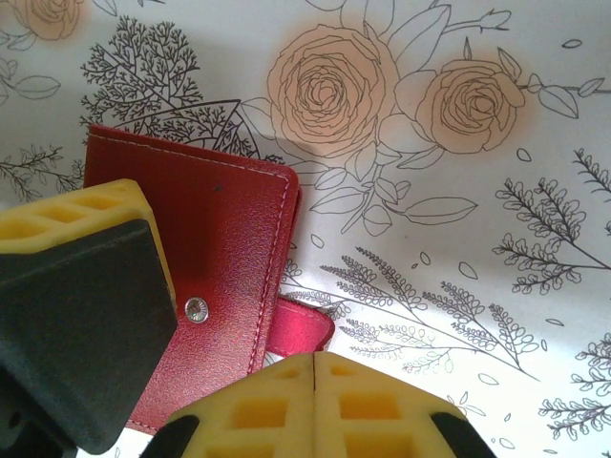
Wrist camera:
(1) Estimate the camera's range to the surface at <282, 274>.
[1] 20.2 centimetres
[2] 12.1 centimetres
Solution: 2
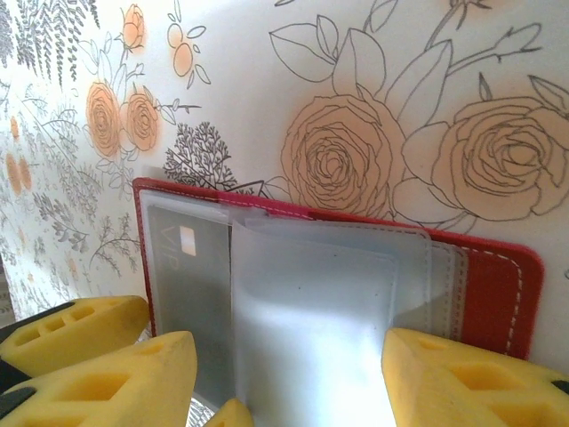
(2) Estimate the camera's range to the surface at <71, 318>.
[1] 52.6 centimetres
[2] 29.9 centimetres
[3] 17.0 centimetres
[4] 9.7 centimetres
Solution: 3
